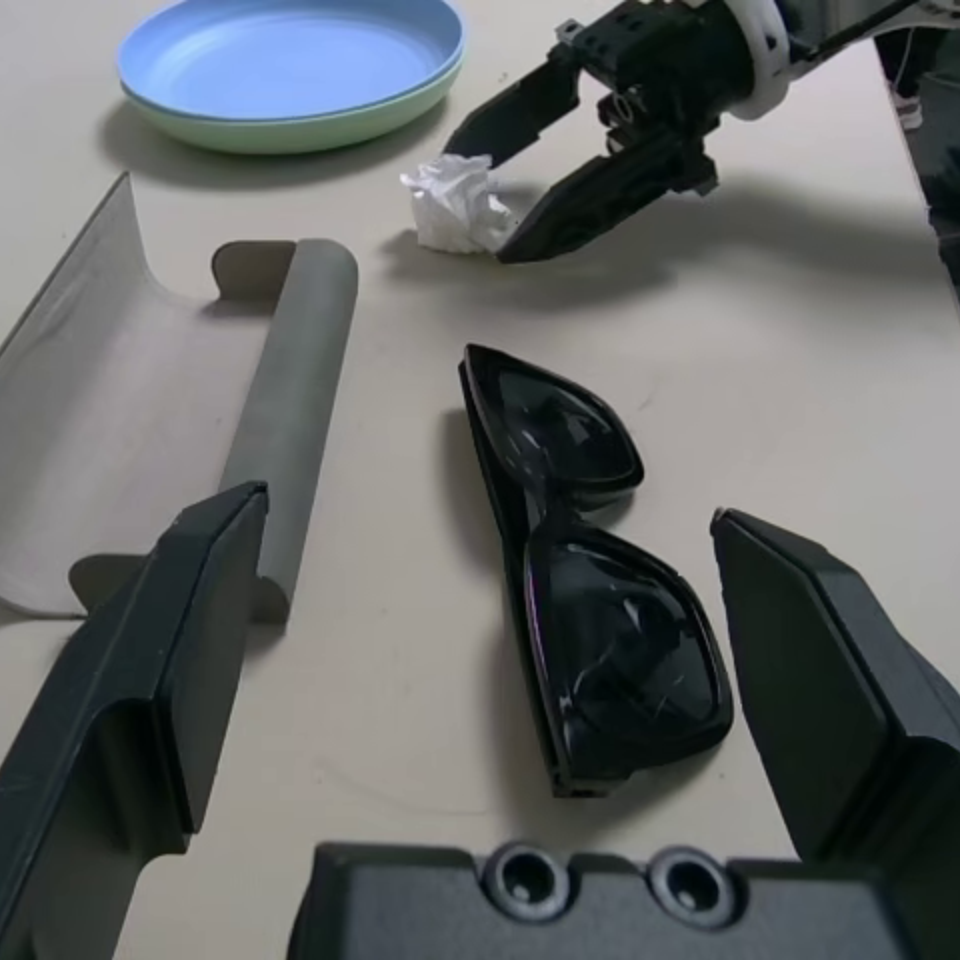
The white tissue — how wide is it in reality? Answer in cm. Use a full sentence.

The white tissue has a width of 3.6 centimeters.

